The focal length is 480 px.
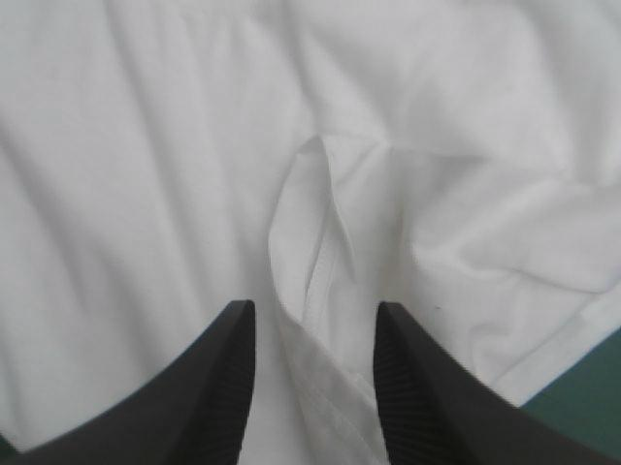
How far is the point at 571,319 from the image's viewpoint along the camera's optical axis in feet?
0.65

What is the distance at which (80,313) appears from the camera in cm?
22.2

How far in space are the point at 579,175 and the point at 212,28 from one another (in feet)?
0.56

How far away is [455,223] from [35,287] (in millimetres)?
190

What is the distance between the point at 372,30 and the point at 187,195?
109mm

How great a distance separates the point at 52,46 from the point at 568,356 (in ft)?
0.88

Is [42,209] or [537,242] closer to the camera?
[537,242]

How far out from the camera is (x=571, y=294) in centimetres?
17.4

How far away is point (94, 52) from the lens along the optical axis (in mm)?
225

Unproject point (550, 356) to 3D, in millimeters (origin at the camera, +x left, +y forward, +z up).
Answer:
(-99, 200, -61)

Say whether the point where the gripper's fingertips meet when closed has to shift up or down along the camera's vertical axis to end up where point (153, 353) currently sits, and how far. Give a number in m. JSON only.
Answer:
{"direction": "down", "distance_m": 0.033}

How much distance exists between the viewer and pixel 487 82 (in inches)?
7.94

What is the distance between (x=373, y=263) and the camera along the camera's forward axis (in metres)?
0.21

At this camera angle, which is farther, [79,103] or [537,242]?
[79,103]

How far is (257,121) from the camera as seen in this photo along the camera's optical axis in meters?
0.21

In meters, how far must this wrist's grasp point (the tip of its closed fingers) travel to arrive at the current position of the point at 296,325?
0.09

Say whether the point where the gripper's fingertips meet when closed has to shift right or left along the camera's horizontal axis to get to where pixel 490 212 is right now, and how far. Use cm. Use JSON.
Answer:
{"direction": "right", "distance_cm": 6.6}

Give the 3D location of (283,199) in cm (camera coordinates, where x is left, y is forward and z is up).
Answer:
(1.1, 21.2, 0.5)

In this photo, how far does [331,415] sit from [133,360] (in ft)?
0.30

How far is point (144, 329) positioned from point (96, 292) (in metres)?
0.03

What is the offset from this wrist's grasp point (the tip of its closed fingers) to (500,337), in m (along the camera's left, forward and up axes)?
(-0.067, 0.051, -0.014)

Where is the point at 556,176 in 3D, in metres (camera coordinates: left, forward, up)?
(-0.100, 0.196, 0.014)

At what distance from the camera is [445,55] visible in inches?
8.03

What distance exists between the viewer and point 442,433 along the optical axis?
0.221 feet
